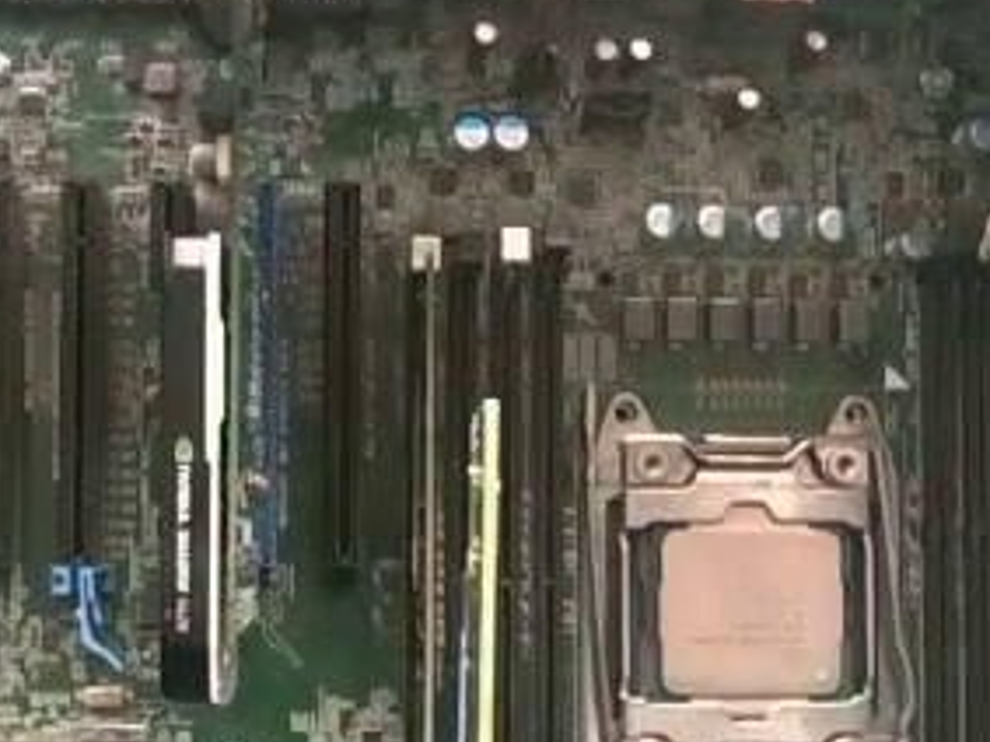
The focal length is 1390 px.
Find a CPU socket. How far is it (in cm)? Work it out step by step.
Position in the image: (743, 558)
Edge pixels: (589, 610), (897, 610)
Apparent size = 897 - 589 = 308 px
True size: about 7.4 cm
Depth = focal length * true size / apparent size = 1390 * 7.4 / 308 = 33.4 cm
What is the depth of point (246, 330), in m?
0.278
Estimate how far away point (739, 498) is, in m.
0.326
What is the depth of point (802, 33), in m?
0.335
